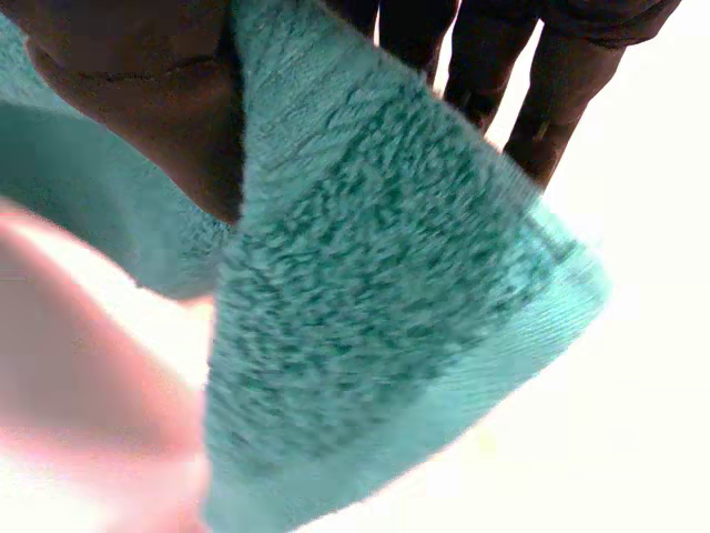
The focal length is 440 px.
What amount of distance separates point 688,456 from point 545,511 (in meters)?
0.149

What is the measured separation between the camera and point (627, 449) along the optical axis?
43.9 cm

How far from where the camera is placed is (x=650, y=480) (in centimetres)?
43.1

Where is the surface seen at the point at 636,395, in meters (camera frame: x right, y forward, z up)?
(0.293, 0.445, -0.136)

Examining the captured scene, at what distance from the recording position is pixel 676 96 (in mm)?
482

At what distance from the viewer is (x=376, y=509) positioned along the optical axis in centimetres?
47.7

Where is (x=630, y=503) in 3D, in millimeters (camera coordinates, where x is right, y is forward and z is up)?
(278, 431, -240)

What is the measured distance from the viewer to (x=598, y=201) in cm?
48.1

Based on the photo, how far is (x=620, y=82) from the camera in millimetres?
496

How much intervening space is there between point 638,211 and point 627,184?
32 millimetres

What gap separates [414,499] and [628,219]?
1.256ft

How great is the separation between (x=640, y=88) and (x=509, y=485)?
0.462 m

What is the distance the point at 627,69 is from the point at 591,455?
42.9 centimetres

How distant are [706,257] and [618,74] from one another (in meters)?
0.223

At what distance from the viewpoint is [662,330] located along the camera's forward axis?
0.449 metres

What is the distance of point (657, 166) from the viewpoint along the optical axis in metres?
0.474

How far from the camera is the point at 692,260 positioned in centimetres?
45.4

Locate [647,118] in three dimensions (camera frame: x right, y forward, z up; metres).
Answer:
(0.331, 0.484, 0.162)
